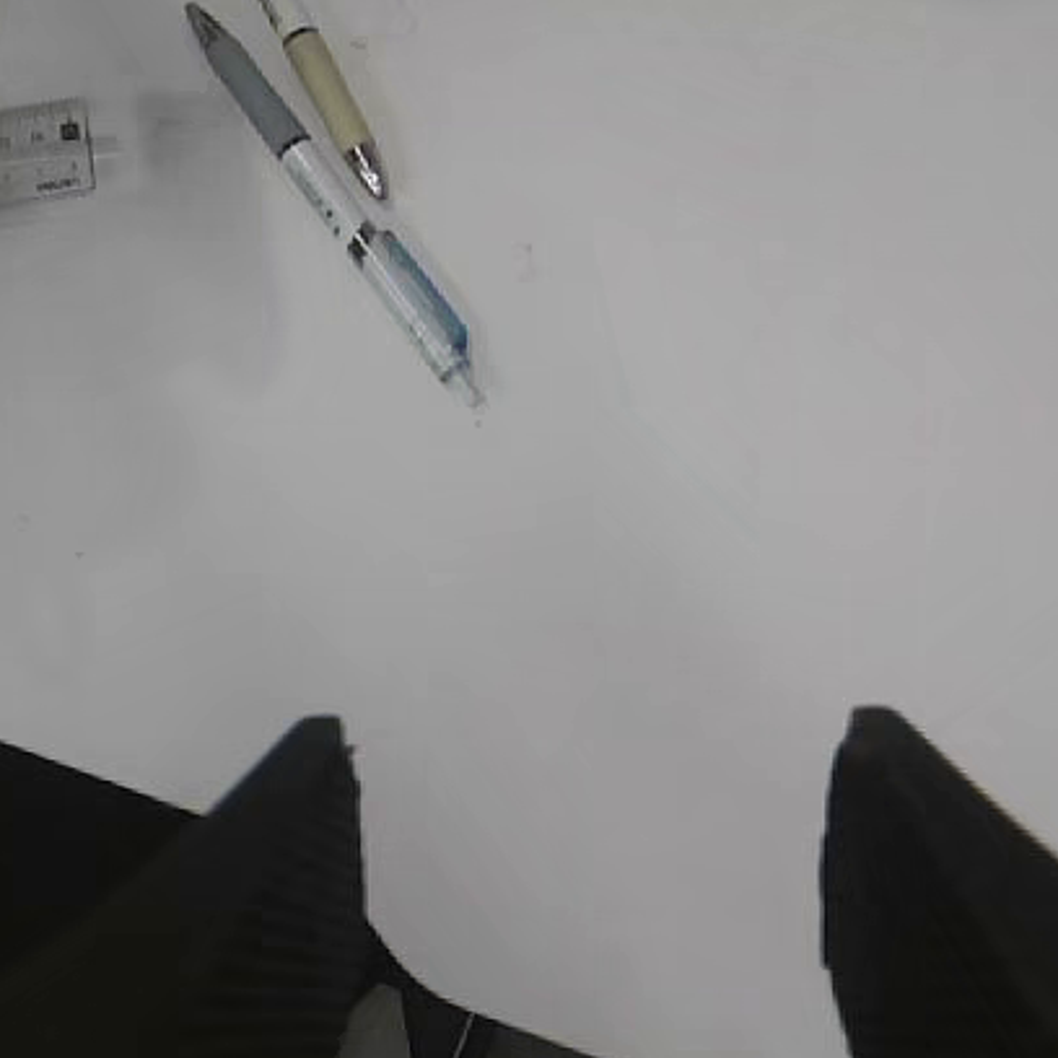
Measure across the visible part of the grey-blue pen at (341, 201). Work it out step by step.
Physical size ≈ 14.5 cm
Endpoints: (199, 7), (482, 394)
Size in pixels = √((482 − 199)² + (394 − 7)²) = 479 px
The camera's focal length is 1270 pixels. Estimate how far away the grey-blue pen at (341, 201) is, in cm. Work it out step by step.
Distance from the camera = focal length × physical size / size in pixels = 1270 × 14.5 / 479 = 38.4 cm
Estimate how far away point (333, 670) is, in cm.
37.7
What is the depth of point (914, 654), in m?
0.383
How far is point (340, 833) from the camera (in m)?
0.105
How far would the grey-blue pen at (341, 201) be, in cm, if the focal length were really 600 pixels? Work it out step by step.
Distance from the camera = focal length × physical size / size in pixels = 600 × 14.5 / 479 = 18.2 cm
